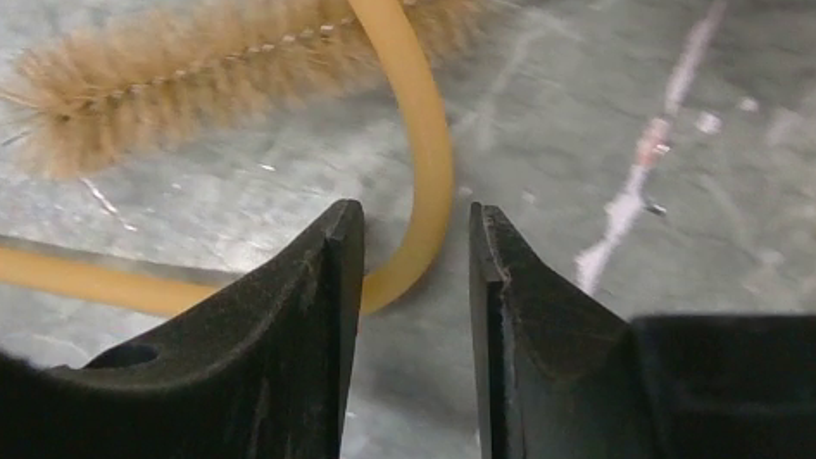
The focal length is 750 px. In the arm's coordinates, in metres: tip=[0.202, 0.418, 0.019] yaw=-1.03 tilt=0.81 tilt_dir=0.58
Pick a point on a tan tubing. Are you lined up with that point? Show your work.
Tan tubing: pixel (416, 119)
Spot straight below the gripper: (417, 223)
Offset right in the picture ~ 0.000 m
Offset up in the picture ~ 0.021 m
Picture right, in the arm's axes = (cos(yaw), sin(yaw)) = (cos(-1.03), sin(-1.03)) = (0.515, -0.857)
Picture up, in the arm's axes = (-sin(yaw), cos(yaw)) = (0.857, 0.515)
Move = offset right * picture right + offset up * picture up = 0.000 * (0.515, -0.857) + 0.021 * (0.857, 0.515) = (0.018, 0.011) m
New position = tip + move = (0.202, 0.418) + (0.018, 0.011) = (0.220, 0.429) m
Length of the move = sqrt(0.018**2 + 0.011**2) = 0.021 m
Lined up (within 0.02 m)? 0.021 >= 0.02, so no
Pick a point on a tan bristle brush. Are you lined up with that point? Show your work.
Tan bristle brush: pixel (237, 52)
Spot straight below the gripper: (417, 223)
Offset right in the picture ~ -0.038 m
Offset up in the picture ~ 0.034 m
Picture right, in the arm's axes = (cos(yaw), sin(yaw)) = (cos(-1.03), sin(-1.03)) = (0.515, -0.857)
Picture up, in the arm's axes = (-sin(yaw), cos(yaw)) = (0.857, 0.515)
Move = offset right * picture right + offset up * picture up = -0.038 * (0.515, -0.857) + 0.034 * (0.857, 0.515) = (0.010, 0.050) m
New position = tip + move = (0.202, 0.418) + (0.010, 0.050) = (0.212, 0.468) m
Length of the move = sqrt(0.010**2 + 0.050**2) = 0.051 m
Lined up (within 0.02 m)? 0.051 >= 0.02, so no
